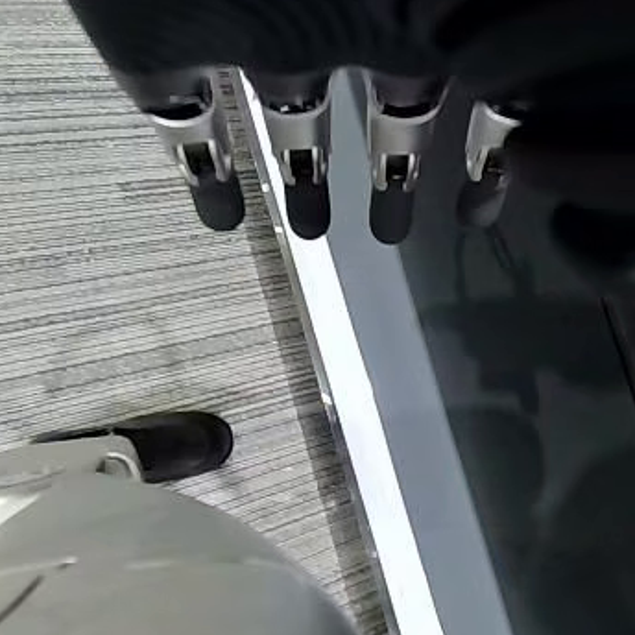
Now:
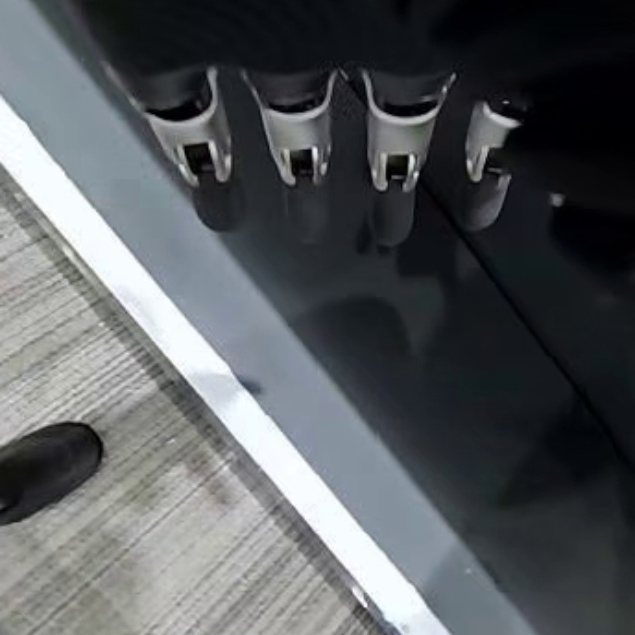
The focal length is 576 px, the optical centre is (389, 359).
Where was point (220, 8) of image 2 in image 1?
on the gripper
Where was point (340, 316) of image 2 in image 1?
[493, 421]
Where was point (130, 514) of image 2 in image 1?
hidden
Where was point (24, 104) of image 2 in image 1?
hidden
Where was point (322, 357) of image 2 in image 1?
[464, 452]
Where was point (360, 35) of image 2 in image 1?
on the gripper
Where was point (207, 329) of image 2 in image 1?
[377, 387]
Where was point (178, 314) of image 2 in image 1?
[359, 365]
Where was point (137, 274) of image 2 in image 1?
[341, 317]
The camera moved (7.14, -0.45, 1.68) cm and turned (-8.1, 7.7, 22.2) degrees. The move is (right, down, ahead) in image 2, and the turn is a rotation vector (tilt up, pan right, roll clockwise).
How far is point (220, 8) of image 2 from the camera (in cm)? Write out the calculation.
In image 1: it moves with the camera, so can't triangulate
Depth by eye: about 6.9 cm
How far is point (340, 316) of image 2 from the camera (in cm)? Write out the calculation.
In image 1: (493, 421)
Lens distortion: small
With the camera's turn undone = (493, 421) rotated by (8.1, -7.7, -22.2) degrees = (416, 312)
Shift in x = 416 - 340 = 76 px
Pixels from centre = 416 - 389 = 27 px
Depth = (focal length * move right - pixels from centre * move ahead) / shift = (576 * 7.14 - 27 * 1.68) / 76 = (4112.64 - 45.36) / 76 = 4067.28 / 76 = 53.5 cm
